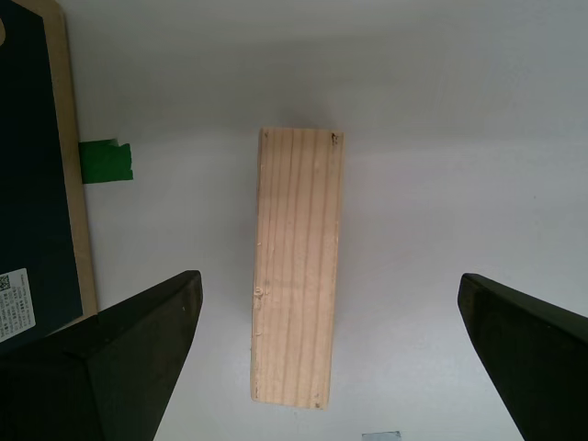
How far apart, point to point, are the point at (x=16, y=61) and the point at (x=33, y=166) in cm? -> 5.2
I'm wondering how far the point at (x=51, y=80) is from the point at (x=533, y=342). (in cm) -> 25.1
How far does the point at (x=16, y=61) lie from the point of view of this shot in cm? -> 17.7
